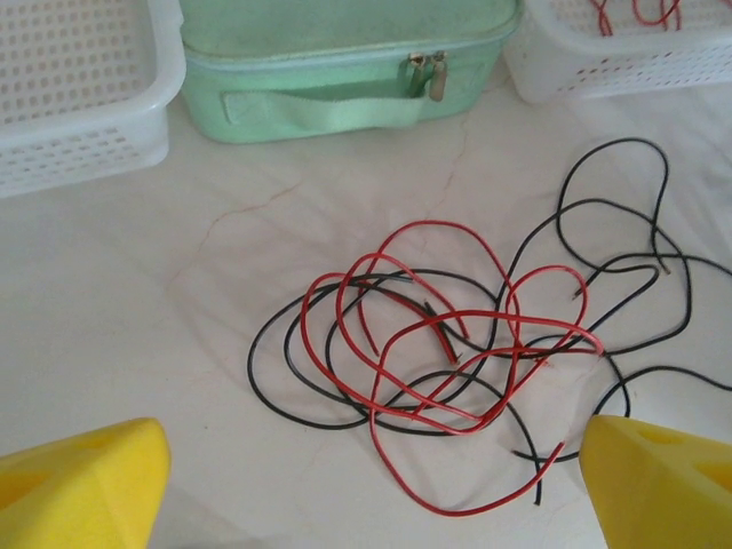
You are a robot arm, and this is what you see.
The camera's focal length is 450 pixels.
<question>Coming at the mint-green fabric pouch located at (283, 69) from the side opposite the gripper: is that from the right or left in the image?</question>
<answer>left</answer>
<question>If the image were rotated by four quarter turns, would the white basket located at (93, 69) sit on the right or left?</question>
<answer>left</answer>
<question>Does the white basket located at (93, 69) come after or before the image centre in a left-to-right scan?</question>
<answer>before</answer>
